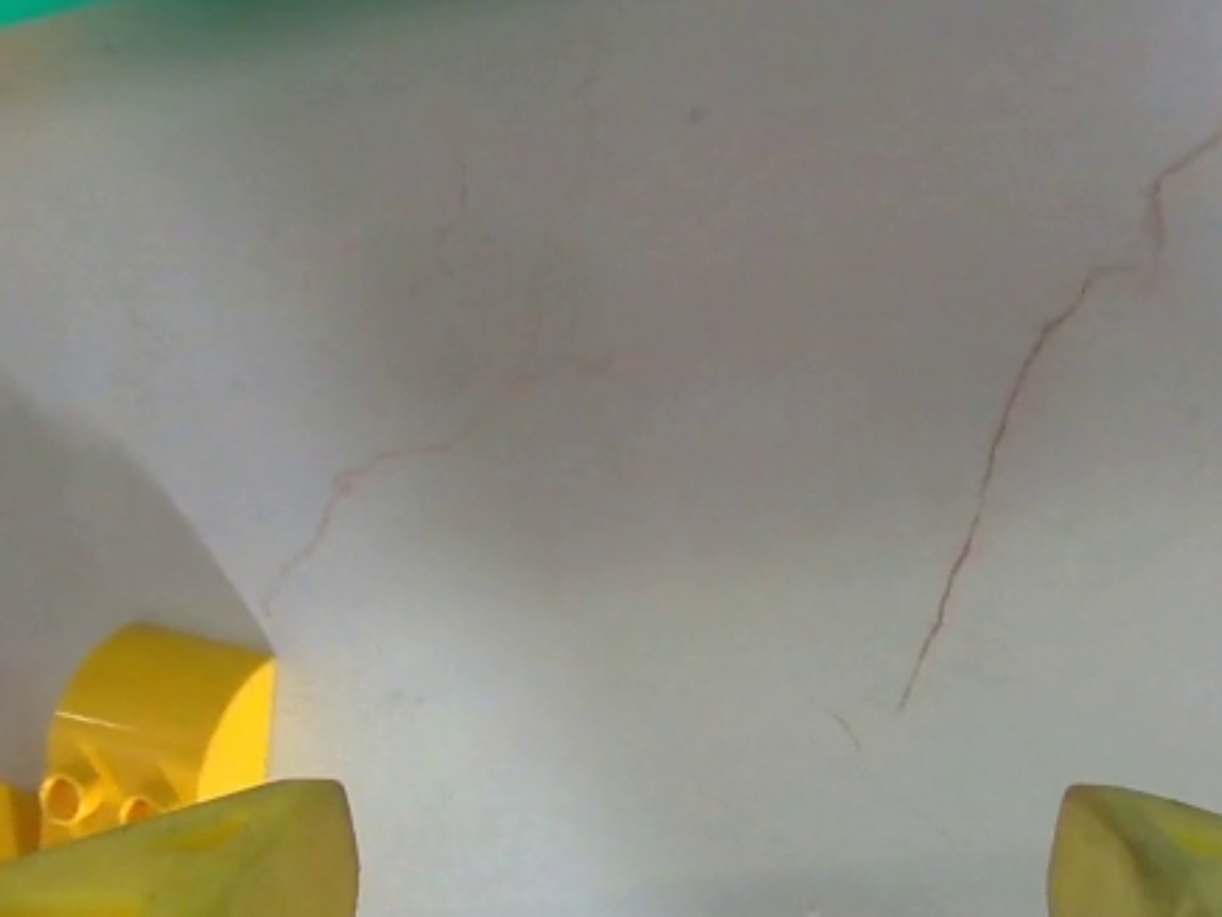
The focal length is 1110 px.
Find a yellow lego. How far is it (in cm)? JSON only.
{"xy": [163, 722], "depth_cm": 18.8}
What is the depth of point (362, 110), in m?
0.190
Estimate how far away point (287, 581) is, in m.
0.199
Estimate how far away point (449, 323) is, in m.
0.188
